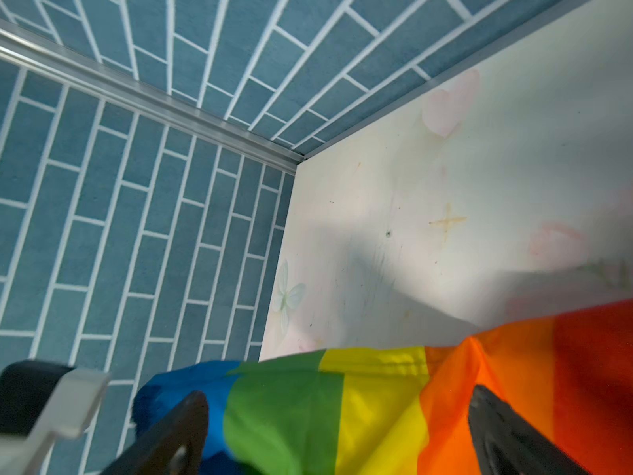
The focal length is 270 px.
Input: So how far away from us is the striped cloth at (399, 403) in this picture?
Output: 14.1 cm
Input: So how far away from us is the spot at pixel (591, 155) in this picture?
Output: 13.1 cm
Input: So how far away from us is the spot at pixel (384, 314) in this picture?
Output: 23.1 cm
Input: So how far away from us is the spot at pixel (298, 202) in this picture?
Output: 45.3 cm
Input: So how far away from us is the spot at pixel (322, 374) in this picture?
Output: 16.6 cm
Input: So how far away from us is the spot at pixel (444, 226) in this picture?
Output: 19.8 cm
